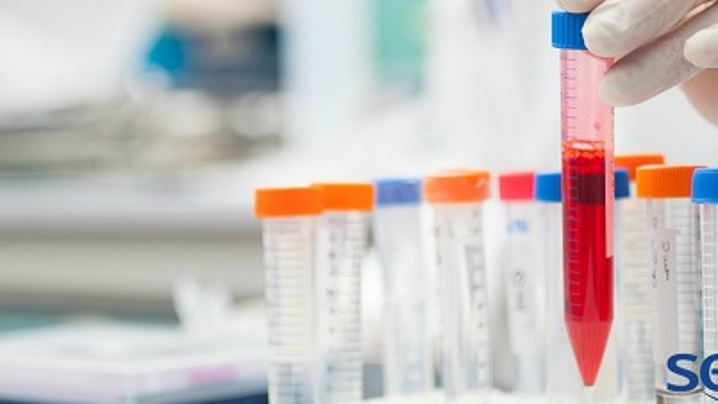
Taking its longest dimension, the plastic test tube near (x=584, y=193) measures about 12 cm.
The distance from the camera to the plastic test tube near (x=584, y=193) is 66 cm.
